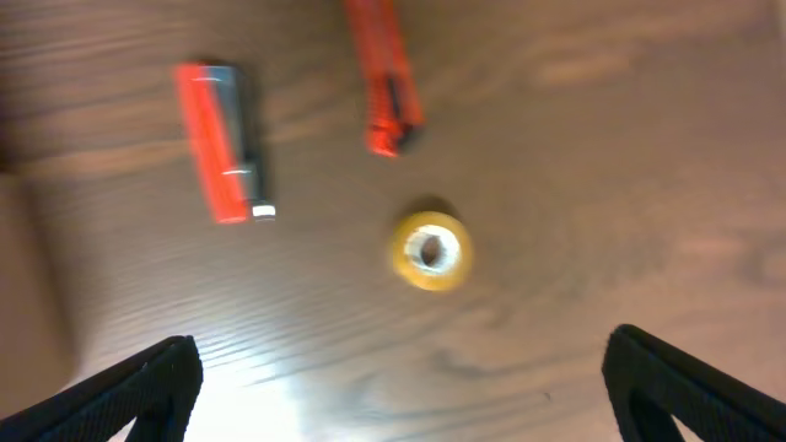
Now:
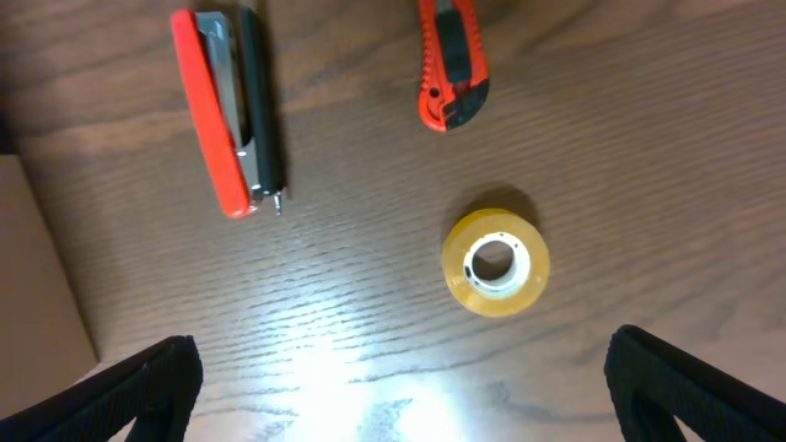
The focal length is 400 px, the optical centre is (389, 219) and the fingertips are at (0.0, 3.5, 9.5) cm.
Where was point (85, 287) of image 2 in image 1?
[72, 300]
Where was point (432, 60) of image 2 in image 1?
[380, 107]
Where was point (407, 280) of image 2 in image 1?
[365, 272]
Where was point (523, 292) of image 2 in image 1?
[456, 271]
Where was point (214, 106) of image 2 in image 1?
[219, 136]
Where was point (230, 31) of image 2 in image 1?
[238, 80]
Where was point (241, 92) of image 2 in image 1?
[242, 126]
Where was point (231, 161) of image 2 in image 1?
[230, 178]
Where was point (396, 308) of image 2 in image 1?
[357, 296]
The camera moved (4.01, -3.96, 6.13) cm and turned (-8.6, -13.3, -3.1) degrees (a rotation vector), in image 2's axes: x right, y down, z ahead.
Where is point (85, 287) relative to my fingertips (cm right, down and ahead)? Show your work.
Same point in image 1: (72, 300)
Lens distortion: small
With the camera's turn undone = (72, 300) rotated by (8.6, 13.3, 3.1) degrees = (203, 220)
Parallax in x = 203 - 85 = 118 px
Pixels from centre = 203 - 389 = -186 px
Depth = (focal length * move right - pixels from centre * move ahead) / parallax = (400 * 4.01 - (-186) * 6.13) / 118 = (1604 - (-1140.18)) / 118 = 2744.18 / 118 = 23.3 cm
Right of the camera ≈ -18.0 cm
Down from the camera ≈ 4.0 cm
From the fingertips = (right, down, depth) - fingertips = (-18.0, 4.0, 23.3) - (0.0, 3.5, 9.5) = (-18.0, 0.5, 13.8) cm
Between the fingers? no
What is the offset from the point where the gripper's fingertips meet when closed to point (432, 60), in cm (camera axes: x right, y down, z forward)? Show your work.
Same point in image 1: (380, 107)
Lens distortion: small
With the camera's turn undone = (380, 107) rotated by (8.6, 13.3, 3.1) degrees = (485, 37)
Parallax in x = 485 - 432 = 53 px
Pixels from centre = 485 - 389 = 96 px
Depth = (focal length * move right - pixels from centre * move ahead) / parallax = (400 * 4.01 - 96 * 6.13) / 53 = (1604 - 588.48) / 53 = 1015.52 / 53 = 19.2 cm
Right of the camera = (x - centre x) * depth / focal length = (432 - 389) * 19.2 / 400 = 2.1 cm
Down from the camera = (y - centre y) * depth / focal length = (60 - 219) * 19.2 / 400 = -7.6 cm
From the fingertips = (right, down, depth) - fingertips = (2.1, -7.6, 19.2) - (0.0, 3.5, 9.5) = (2.1, -11.1, 9.7) cm
Between the fingers? no
